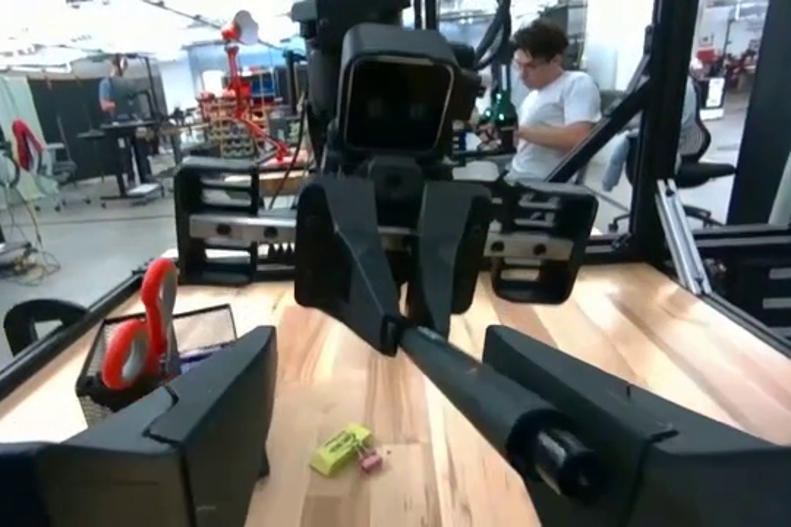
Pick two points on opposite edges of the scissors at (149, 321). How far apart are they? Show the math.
Actual size ~ 7.6 cm
Opposite edges: (124, 388), (172, 261)
Size in the image = sqrt((172 - 124)**2 + (388 - 261)**2) = 136 px
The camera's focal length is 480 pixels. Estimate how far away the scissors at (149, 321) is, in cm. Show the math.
Distance = focal length * actual size / size in the image = 480 * 7.6 / 136 = 26.8 cm
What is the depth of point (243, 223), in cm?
19.6
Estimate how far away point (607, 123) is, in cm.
58.2
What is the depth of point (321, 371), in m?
0.460
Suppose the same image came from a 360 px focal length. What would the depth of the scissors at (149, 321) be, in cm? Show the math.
Distance = focal length * actual size / size in the image = 360 * 7.6 / 136 = 20.1 cm
